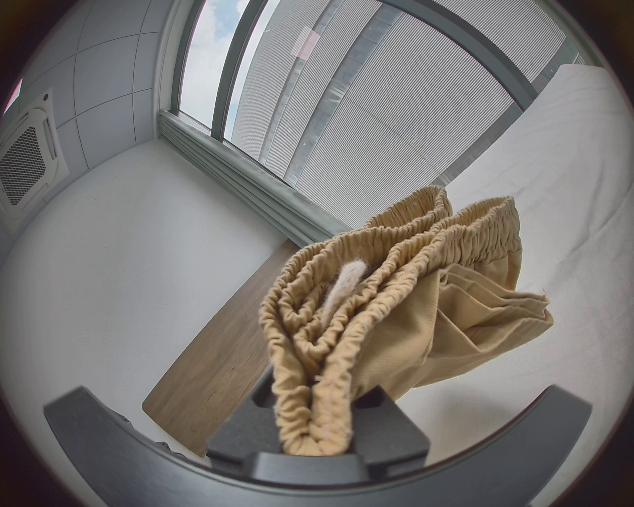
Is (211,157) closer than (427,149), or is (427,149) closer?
(427,149)

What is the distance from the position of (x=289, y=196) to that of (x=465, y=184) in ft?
3.250

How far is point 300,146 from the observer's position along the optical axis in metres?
1.005

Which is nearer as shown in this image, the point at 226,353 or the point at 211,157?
the point at 226,353

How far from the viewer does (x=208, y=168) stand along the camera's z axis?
121.7cm

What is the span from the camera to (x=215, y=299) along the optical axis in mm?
889

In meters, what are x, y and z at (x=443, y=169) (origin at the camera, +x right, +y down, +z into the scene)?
(0.670, -0.449, 0.718)

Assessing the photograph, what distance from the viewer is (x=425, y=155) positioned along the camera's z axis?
0.727 metres

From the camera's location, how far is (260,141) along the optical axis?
3.587 ft

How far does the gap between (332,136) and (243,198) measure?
79.0 cm

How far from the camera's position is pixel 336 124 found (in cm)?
84.6

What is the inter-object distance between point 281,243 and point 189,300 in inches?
29.36

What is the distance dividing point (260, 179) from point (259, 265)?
60.2cm

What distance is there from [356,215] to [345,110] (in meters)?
0.648

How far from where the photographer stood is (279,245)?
1274 mm

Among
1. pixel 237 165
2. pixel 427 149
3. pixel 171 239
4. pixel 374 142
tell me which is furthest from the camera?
pixel 237 165

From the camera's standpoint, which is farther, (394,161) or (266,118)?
(266,118)

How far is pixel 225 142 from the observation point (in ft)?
3.976

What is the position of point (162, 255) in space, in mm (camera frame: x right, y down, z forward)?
(-982, 8, 861)

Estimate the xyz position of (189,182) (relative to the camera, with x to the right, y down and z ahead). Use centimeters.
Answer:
(-111.6, -63.0, 122.2)

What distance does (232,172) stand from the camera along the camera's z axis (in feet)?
3.804

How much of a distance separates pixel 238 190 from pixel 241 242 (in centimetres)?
41.9

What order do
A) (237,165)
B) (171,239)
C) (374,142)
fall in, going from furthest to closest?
(237,165), (171,239), (374,142)
